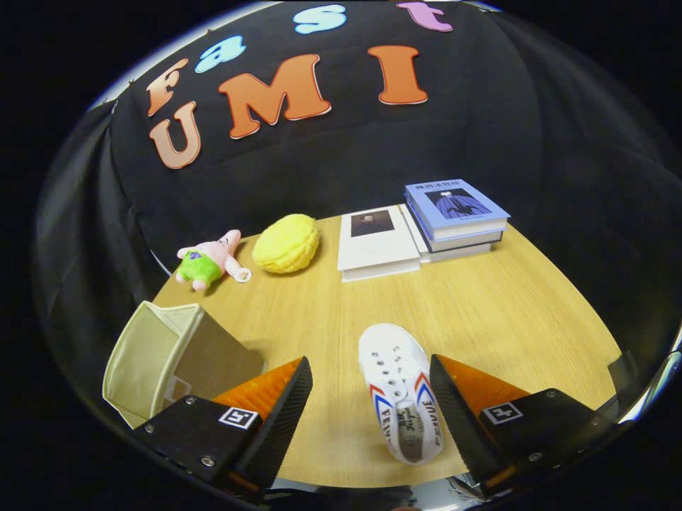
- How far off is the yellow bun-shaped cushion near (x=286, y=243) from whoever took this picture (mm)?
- I'd estimate 481 millimetres.
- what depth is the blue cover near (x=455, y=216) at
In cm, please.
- About 38.2 centimetres.
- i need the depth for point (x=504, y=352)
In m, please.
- Depth: 0.226 metres.
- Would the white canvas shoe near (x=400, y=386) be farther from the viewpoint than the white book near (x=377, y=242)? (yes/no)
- No.
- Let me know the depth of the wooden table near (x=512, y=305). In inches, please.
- It's roughly 11.2 inches from the lens.
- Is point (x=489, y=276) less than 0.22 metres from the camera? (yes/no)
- No.
